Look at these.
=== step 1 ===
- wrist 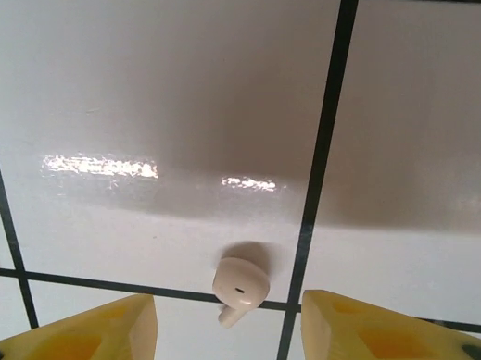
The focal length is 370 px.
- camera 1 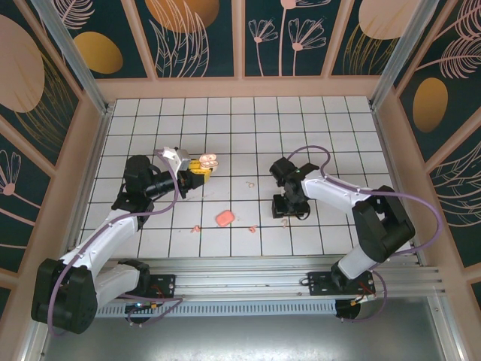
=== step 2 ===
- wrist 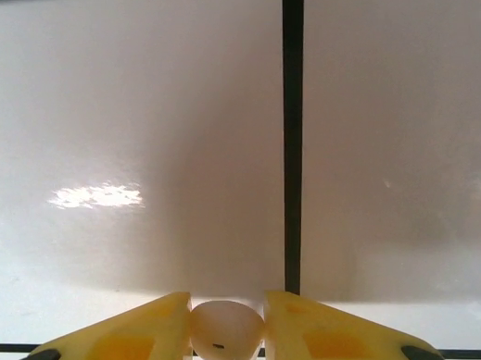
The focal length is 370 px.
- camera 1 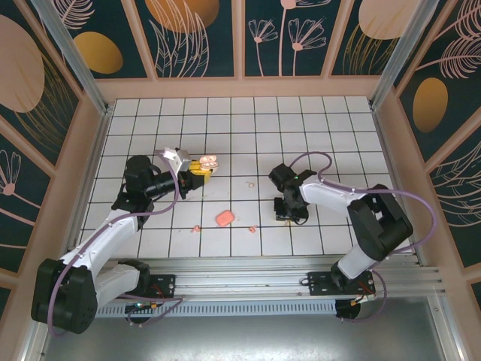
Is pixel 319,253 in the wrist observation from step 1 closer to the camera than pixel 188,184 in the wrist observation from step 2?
no
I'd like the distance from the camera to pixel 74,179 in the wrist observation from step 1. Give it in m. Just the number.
0.111
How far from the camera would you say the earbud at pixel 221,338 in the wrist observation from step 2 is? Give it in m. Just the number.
0.091
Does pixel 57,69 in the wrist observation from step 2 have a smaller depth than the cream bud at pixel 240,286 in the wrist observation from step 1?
yes
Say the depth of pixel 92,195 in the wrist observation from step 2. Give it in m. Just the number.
0.087
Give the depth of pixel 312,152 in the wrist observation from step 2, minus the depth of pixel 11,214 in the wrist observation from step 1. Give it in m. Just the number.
-0.038
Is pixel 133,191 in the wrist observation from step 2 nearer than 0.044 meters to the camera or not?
no
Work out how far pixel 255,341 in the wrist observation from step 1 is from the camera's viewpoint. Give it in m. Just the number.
0.139
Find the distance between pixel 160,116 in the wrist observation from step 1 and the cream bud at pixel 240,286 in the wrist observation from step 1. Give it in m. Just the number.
0.060
